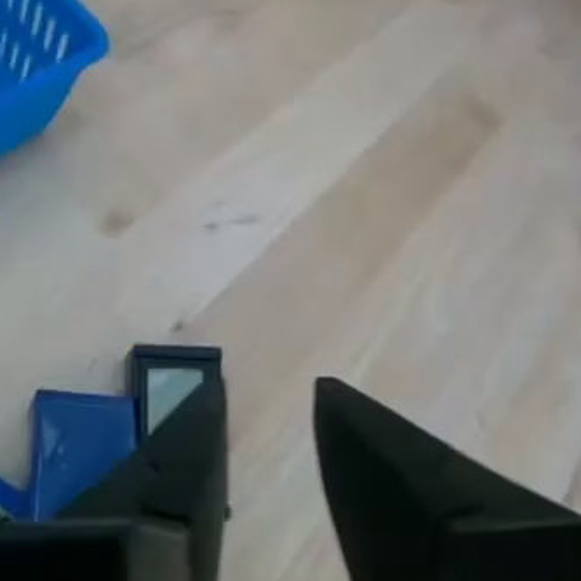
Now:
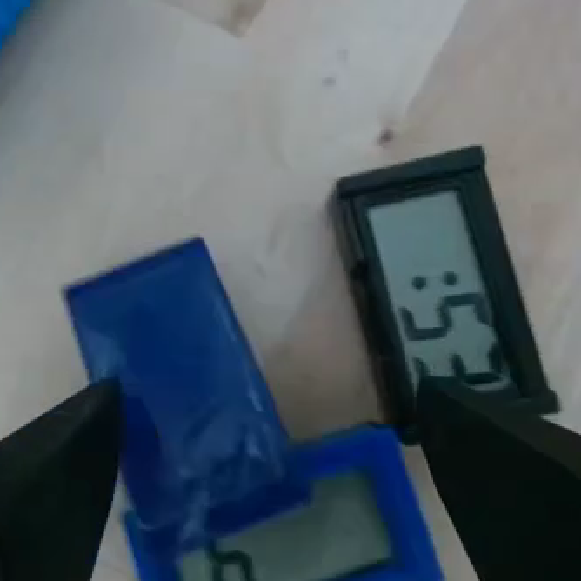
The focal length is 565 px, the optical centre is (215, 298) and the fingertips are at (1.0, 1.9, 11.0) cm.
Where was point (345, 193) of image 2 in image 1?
[137, 354]
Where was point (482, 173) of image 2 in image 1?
[218, 363]
